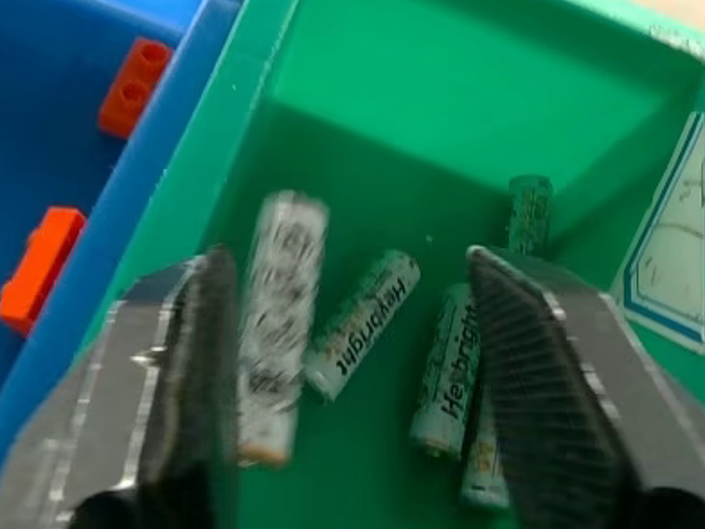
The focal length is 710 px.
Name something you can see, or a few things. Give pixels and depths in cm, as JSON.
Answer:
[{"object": "battery", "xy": [281, 317], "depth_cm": 16.1}, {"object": "green bin", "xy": [479, 108], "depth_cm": 21.4}]

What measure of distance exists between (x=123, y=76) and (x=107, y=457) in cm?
16.7

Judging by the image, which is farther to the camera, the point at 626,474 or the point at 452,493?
the point at 452,493

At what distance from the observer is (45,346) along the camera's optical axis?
0.391ft

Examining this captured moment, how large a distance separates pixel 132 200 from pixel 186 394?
8.0 cm

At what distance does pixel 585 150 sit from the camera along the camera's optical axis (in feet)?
0.712

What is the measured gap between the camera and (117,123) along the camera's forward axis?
200mm

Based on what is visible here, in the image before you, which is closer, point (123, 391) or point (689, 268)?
point (123, 391)

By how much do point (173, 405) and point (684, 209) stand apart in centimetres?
14.8

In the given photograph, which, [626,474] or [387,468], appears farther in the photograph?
[387,468]

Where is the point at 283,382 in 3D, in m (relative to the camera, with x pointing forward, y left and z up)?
(0.157, 0.015, -0.026)

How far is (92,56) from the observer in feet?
0.703

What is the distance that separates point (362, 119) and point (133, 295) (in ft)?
0.530

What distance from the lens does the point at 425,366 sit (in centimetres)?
20.9

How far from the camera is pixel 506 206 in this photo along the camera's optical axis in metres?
0.239

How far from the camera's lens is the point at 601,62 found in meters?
0.191

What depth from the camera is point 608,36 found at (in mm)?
184

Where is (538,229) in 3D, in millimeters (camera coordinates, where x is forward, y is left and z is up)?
(223, -56, 11)
